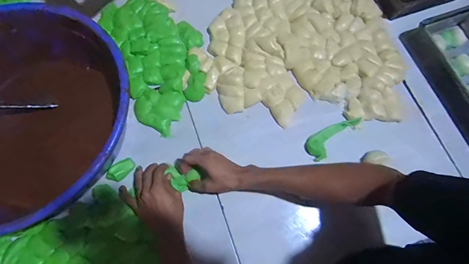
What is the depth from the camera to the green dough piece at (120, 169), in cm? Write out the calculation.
Opposite edges: (108, 179), (132, 160)
Real span parallel to the image plane ~ 6.4 cm
Apparent span = sqrt((132 - 108)**2 + (179 - 160)**2) = 31 px
Focal length ~ 270 px
Depth = focal length * real span / apparent span = 270 * 6.4 / 31 = 55.7 cm
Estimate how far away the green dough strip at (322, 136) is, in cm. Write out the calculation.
Opposite edges: (359, 117), (315, 161)
Real span parallel to the image plane ~ 13.5 cm
Apparent span = sqrt((359 - 315)**2 + (161 - 117)**2) = 62 px
Depth = focal length * real span / apparent span = 270 * 13.5 / 62 = 58.8 cm
